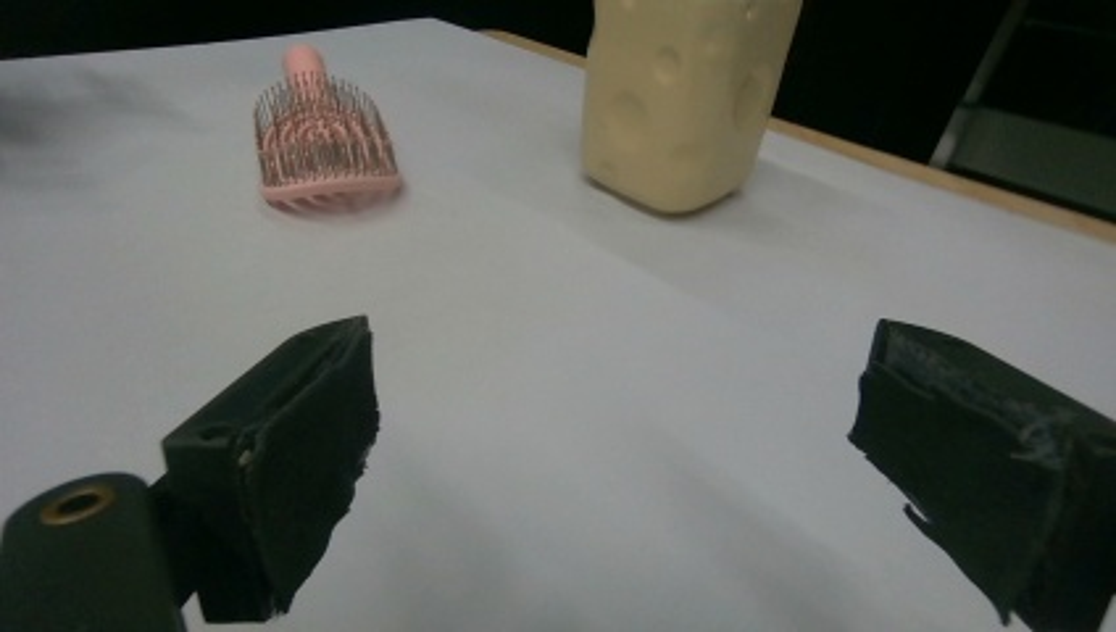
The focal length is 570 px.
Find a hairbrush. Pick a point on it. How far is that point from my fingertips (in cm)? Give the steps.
Where the fingertips would meet: at (602, 348), depth ≈ 11.2 cm
Hairbrush: at (322, 148), depth ≈ 29.8 cm
Forward = object depth - fingertip depth = 29.8 - 11.2 = 18.6 cm
Right of the fingertips ≈ -13.1 cm
Down from the fingertips ≈ -9.4 cm
Total distance = √(forward² + right² + down²) = √(18.6² + (-13.1)² + (-9.4)²) = 24.6 cm
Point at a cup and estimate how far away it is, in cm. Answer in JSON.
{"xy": [685, 93], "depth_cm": 26.9}
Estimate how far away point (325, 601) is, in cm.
14.1
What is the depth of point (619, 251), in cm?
28.3
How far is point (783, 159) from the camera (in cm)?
39.9
